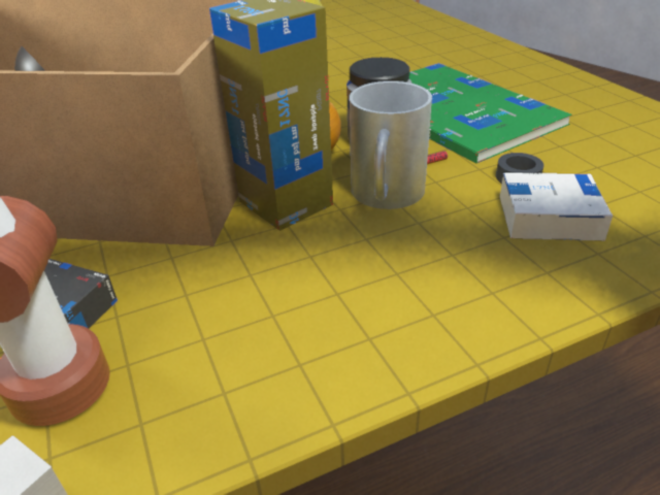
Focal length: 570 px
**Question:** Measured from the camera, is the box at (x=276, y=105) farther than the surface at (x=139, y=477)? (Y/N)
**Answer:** Y

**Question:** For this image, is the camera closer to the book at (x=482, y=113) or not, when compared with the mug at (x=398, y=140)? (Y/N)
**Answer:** N

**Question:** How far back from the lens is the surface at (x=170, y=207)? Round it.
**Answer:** around 0.53 meters

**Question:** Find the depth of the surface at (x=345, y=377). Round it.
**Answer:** around 0.41 meters

